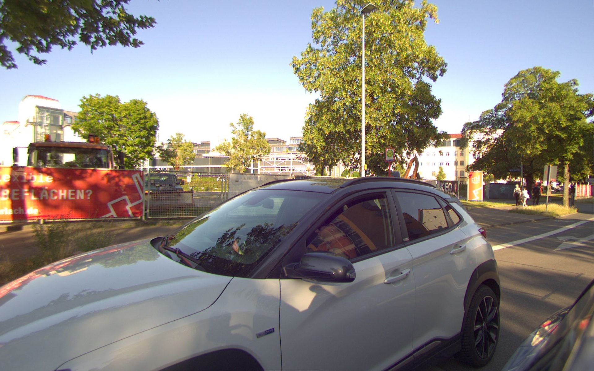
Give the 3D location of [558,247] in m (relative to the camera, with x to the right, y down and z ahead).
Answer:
(6.81, 1.63, 7.87)

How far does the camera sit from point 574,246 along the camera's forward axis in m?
8.02

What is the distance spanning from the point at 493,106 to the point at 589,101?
74.4 feet

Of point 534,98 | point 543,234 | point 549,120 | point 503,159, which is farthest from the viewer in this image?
point 503,159

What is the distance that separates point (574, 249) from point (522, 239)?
1561mm

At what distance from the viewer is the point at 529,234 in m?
10.2

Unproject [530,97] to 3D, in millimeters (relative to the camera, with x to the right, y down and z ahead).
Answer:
(15915, -5417, 20571)

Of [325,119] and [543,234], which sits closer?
[543,234]

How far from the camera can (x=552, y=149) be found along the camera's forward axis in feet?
71.4

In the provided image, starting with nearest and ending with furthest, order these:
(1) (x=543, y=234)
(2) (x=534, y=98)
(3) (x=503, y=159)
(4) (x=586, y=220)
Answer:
(1) (x=543, y=234) → (4) (x=586, y=220) → (2) (x=534, y=98) → (3) (x=503, y=159)

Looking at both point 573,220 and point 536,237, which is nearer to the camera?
point 536,237

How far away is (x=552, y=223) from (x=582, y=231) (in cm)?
300

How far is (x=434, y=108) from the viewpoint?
15313 millimetres

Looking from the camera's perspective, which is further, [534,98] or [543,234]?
[534,98]

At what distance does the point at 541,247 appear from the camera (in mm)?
7798

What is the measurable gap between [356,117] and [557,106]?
1283 centimetres

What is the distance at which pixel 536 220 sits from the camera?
1473cm

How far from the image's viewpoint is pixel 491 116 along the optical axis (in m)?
40.7

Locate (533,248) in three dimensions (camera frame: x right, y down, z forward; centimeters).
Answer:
(612, 162, 781)

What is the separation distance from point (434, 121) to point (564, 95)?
972cm

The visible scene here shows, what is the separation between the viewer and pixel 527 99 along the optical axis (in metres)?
20.7

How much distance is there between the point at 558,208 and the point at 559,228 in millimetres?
10094

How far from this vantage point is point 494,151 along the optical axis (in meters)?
37.5
